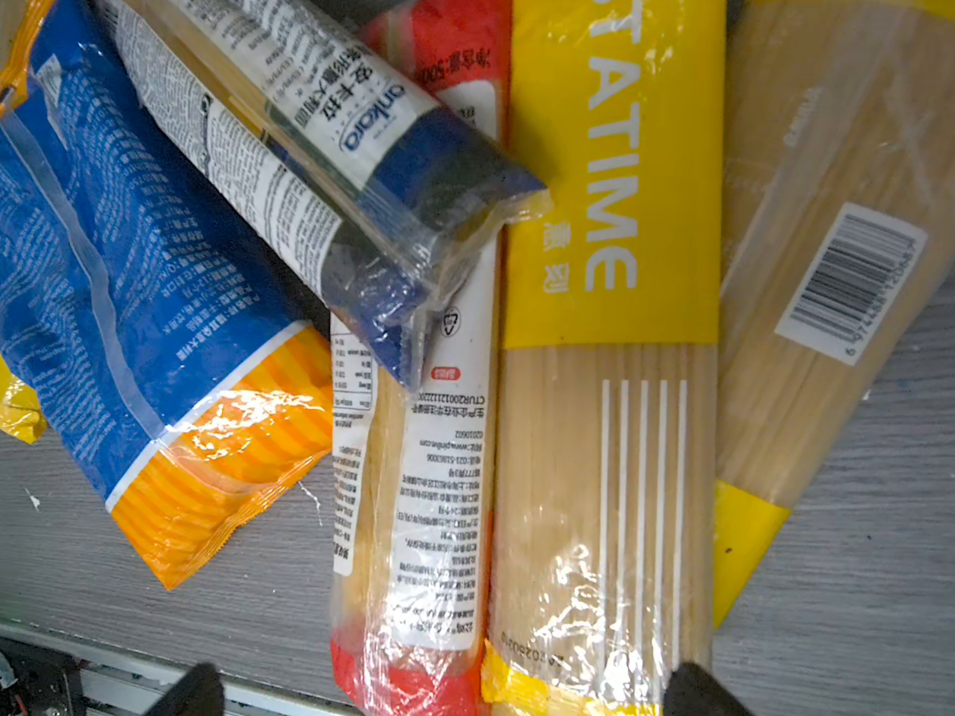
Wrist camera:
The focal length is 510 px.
**After releasing the blue-ended pack at (112, 269), which way in the camera image should the wrist move to get to the red-ended pack at (412, 513), right or left?**
right

**Once the picture is rotated 180 degrees, which would have the smaller top-origin y pixel value, the red-ended pack at (412, 513) or the blue-ended pack at (112, 269)?**
the red-ended pack

**From the camera's perspective, is 'to the left of the blue-ended pack at (112, 269)' a wrong description of where the red-ended pack at (412, 513) is?**
yes

